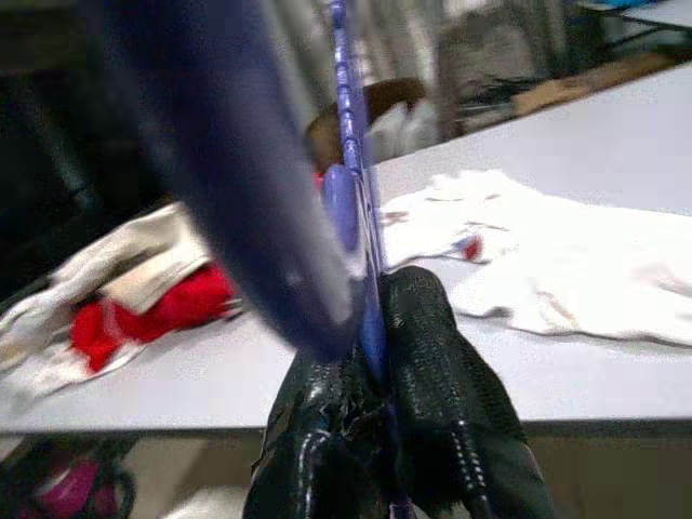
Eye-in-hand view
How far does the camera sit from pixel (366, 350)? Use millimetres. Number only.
70
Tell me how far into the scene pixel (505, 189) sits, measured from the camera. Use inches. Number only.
25.0
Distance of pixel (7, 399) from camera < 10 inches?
no
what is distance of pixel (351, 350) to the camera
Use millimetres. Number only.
69
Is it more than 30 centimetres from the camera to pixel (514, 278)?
yes
